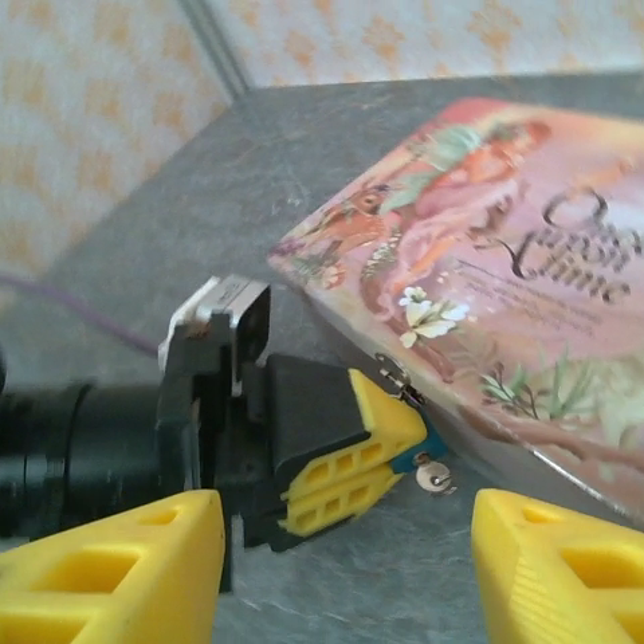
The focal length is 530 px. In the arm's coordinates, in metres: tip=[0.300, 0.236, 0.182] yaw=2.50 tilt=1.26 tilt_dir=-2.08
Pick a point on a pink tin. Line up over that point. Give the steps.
Pink tin: pixel (557, 282)
Where the gripper would land: (465, 633)
Gap right in the picture ~ 0.059 m
Gap up in the picture ~ 0.124 m
Picture right, in the arm's axes = (cos(yaw), sin(yaw)) = (cos(2.50), sin(2.50)) = (-0.801, 0.598)
Picture up, in the arm's axes = (-sin(yaw), cos(yaw)) = (-0.598, -0.801)
Move = gap right * picture right + gap up * picture up = 0.059 * (-0.801, 0.598) + 0.124 * (-0.598, -0.801) = (-0.121, -0.064) m
New position = tip + move = (0.300, 0.236) + (-0.121, -0.064) = (0.179, 0.172) m
Length of the move = sqrt((-0.121)**2 + (-0.064)**2) = 0.137 m
Lined up to begin with (within 0.02 m)? 0.137 >= 0.02, so no
